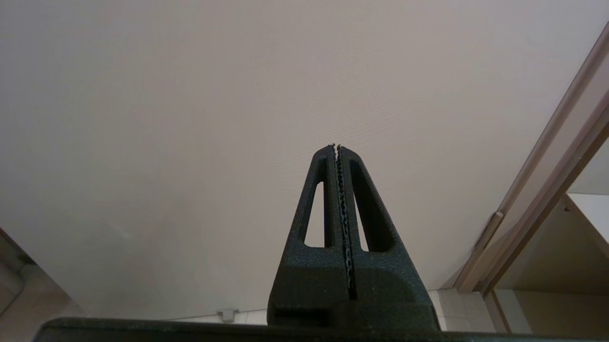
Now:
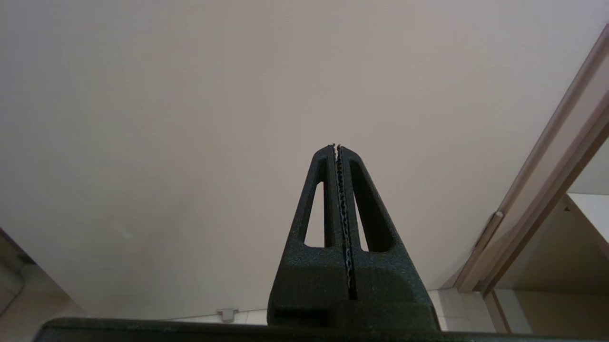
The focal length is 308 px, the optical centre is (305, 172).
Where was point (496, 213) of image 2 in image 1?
[496, 214]
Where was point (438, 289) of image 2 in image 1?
[438, 289]
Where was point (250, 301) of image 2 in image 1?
[250, 302]
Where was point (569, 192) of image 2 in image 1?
[568, 192]
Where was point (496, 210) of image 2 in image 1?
[496, 210]
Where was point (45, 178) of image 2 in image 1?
[45, 179]
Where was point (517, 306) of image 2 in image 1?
[517, 306]
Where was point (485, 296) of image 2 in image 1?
[485, 296]
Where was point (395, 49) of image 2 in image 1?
[394, 49]
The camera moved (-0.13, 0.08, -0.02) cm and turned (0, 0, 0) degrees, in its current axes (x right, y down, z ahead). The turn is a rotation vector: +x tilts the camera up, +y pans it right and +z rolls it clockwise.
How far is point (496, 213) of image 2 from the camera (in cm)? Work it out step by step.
Same point in image 1: (496, 214)
Lens distortion: small
With the camera's turn undone = (496, 214) rotated by (0, 0, 0) degrees = (496, 214)
Disparity in y = 214 - 213 = 1 px, too small to triangulate
Depth: about 59.7 cm
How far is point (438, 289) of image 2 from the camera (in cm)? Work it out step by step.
Same point in image 1: (438, 289)
Lens distortion: small
With the camera's turn undone = (438, 289) rotated by (0, 0, 0) degrees = (438, 289)
Disparity in x = 438 - 438 = 0 px, too small to triangulate
Depth: about 80.2 cm
